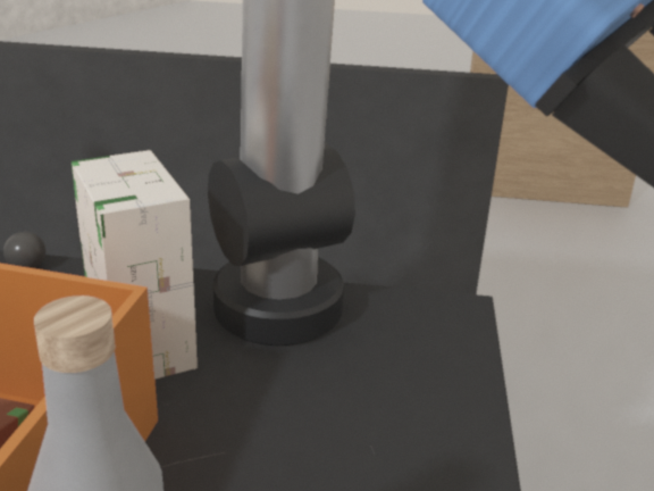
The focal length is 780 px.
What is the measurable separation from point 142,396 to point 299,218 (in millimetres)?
191

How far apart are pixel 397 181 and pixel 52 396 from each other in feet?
2.192

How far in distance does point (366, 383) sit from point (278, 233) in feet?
0.471

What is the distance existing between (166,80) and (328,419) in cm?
48.6

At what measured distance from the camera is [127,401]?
1.760 feet

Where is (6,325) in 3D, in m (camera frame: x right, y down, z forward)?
(-0.239, 0.060, 0.579)

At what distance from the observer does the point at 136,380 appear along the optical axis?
0.547 metres

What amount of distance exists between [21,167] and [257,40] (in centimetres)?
53.0

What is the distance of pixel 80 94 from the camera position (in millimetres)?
932

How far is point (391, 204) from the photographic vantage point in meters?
0.955

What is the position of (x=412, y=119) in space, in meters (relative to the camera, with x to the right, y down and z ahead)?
(0.099, -0.145, 0.902)

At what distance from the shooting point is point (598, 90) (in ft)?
0.786

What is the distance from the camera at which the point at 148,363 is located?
0.563 metres

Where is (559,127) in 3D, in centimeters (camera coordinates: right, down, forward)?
(68.3, -34.6, 230.7)

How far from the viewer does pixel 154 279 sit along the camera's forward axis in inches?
23.57

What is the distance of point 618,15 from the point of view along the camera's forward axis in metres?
0.239

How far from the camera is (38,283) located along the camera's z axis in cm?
55.3
